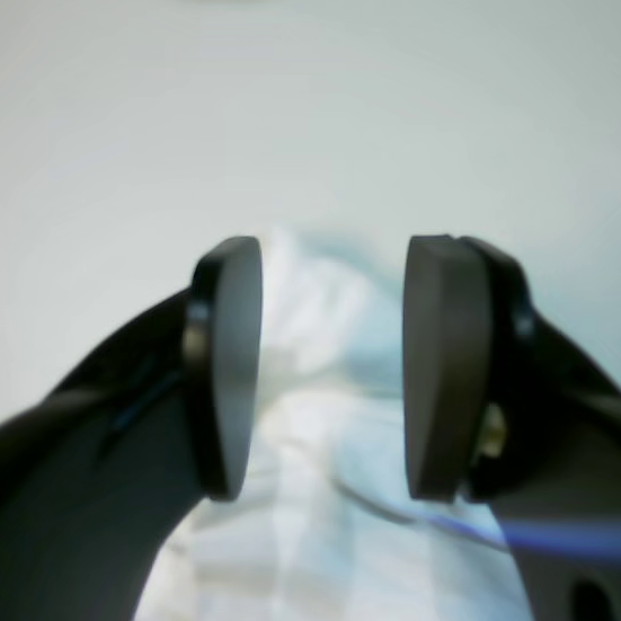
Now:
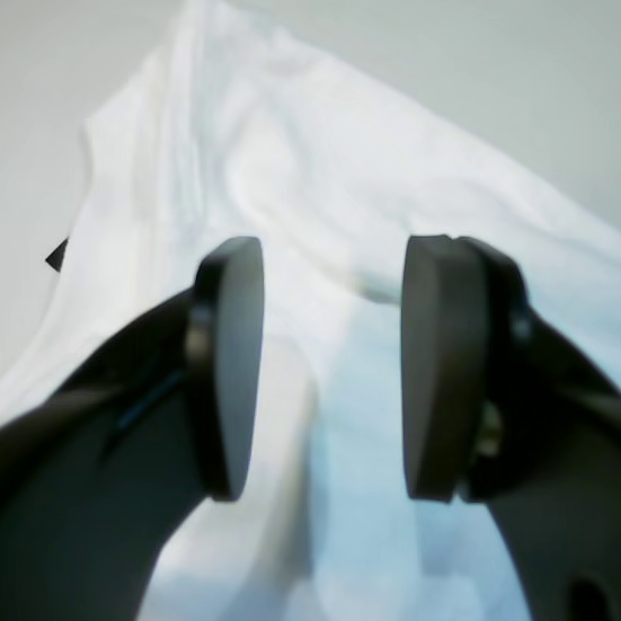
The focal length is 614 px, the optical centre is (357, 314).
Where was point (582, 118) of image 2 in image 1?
[573, 262]
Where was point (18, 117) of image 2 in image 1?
[57, 295]
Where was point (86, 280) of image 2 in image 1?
hidden
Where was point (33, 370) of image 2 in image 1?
hidden
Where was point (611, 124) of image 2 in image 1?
[600, 266]
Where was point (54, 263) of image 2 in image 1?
hidden
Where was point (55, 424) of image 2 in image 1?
on the gripper
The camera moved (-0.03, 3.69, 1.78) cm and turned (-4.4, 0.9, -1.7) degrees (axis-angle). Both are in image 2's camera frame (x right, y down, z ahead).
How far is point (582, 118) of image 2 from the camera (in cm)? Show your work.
Match in image 1: (573, 262)
Lens distortion: small
With the camera's turn undone = (573, 262) rotated by (4.4, -0.9, 1.7) degrees = (566, 221)
Disparity in y = 221 - 118 = 103 px
Pixels from centre = 221 - 314 = -93 px
Depth = (focal length * move down - pixels from centre * move ahead) / disparity = (614 * 3.69 - (-93) * 1.78) / 103 = (2265.66 - (-165.54)) / 103 = 2431.2 / 103 = 23.6 cm
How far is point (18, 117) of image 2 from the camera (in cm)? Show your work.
Match in image 1: (57, 295)
Lens distortion: small
With the camera's turn undone = (57, 295) rotated by (4.4, -0.9, 1.7) degrees = (45, 238)
Disparity in y = 238 - 117 = 121 px
Pixels from centre = 238 - 314 = -76 px
Depth = (focal length * move down - pixels from centre * move ahead) / disparity = (614 * 3.69 - (-76) * 1.78) / 121 = (2265.66 - (-135.28)) / 121 = 2400.94 / 121 = 19.8 cm
